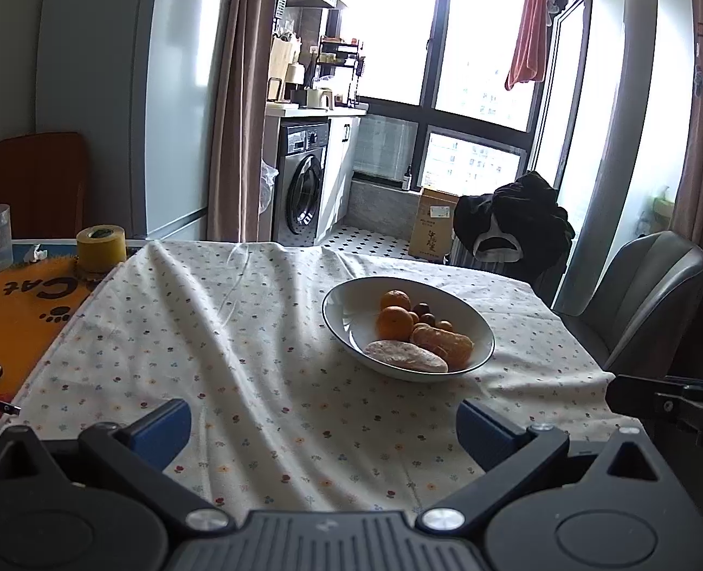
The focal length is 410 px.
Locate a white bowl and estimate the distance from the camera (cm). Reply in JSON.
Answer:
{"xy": [347, 305], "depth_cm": 50.0}

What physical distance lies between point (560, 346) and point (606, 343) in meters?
0.871

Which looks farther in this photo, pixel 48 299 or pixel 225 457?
pixel 48 299

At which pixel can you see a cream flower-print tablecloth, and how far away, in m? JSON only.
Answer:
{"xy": [244, 335], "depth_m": 0.447}

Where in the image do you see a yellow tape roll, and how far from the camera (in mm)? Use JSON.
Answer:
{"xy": [101, 248], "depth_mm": 513}

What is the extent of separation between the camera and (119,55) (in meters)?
0.818

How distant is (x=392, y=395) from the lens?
400 mm

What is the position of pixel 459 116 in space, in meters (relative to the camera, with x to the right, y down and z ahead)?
(0.802, -1.235, 2.691)

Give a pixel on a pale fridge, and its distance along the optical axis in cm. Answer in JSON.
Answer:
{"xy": [130, 91], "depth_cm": 85.9}

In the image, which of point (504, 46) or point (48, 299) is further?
point (504, 46)

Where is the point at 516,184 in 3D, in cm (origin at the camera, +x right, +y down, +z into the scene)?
(62.9, -38.5, 140.6)

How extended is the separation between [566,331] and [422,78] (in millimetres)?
2639

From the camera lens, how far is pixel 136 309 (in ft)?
1.476

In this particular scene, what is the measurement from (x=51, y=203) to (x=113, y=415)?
2.998 feet

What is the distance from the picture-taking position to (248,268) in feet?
1.988

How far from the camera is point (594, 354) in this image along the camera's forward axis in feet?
3.655

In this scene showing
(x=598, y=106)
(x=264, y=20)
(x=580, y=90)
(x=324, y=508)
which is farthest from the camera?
(x=580, y=90)

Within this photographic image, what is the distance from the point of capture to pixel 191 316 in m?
0.446

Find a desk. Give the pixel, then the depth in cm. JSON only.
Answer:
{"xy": [32, 302], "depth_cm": 42.3}

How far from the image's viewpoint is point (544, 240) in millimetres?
1282

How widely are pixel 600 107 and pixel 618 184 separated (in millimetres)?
544

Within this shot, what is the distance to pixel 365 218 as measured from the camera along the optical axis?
3.100 meters
